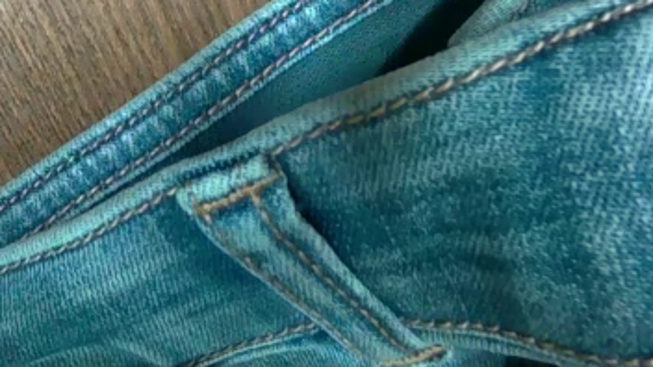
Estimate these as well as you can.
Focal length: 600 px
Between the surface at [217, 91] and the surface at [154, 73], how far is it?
11 millimetres.
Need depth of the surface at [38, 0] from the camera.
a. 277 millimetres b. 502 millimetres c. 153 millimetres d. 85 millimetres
d
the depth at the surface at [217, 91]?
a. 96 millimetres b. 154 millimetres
a
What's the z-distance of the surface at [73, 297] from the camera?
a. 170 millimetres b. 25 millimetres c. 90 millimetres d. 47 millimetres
c
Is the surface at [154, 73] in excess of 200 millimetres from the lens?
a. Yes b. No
b
